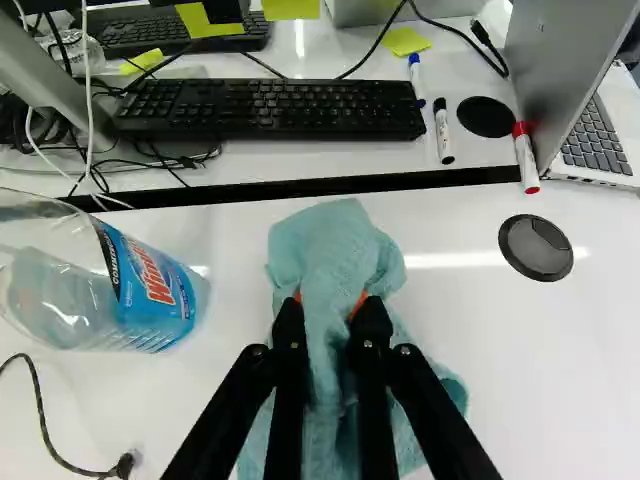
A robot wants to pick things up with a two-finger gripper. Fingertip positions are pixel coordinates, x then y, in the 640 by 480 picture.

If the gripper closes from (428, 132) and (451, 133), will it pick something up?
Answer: Yes

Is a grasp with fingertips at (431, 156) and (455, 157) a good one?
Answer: No

